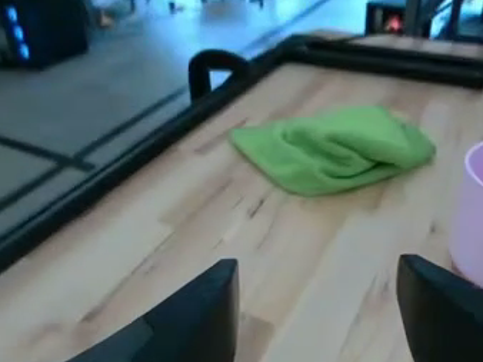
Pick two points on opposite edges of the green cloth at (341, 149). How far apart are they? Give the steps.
Physical size: about 17.7 cm
Endpoints: (258, 165), (425, 134)
Apparent size = sqrt((425 - 258)^2 + (165 - 134)^2) = 170 px
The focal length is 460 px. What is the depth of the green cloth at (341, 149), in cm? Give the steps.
Depth = focal length * physical size / apparent size = 460 * 17.7 / 170 = 47.9 cm
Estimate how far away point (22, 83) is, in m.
2.976
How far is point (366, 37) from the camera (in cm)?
79.5
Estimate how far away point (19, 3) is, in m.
2.913
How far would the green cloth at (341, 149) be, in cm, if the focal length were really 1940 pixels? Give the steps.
Depth = focal length * physical size / apparent size = 1940 * 17.7 / 170 = 202.0 cm
